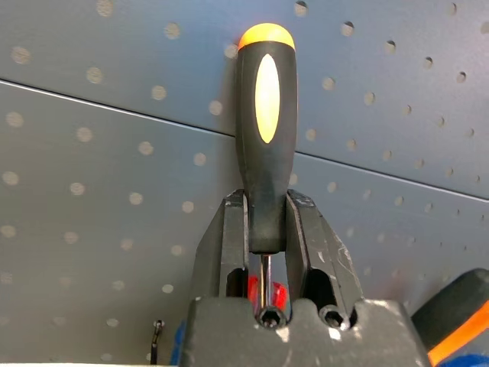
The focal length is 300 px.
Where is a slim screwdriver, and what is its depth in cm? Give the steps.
Pixel: (263, 130)
Opposite edges: (239, 167), (291, 167)
Size in the image = 291 − 239 = 52 px
Physical size ≈ 2.0 cm
Depth = focal length × physical size / size in the image = 300 × 2.0 / 52 = 11.5 cm
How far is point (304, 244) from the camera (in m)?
0.088
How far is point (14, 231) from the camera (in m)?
0.129
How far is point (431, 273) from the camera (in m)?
0.212
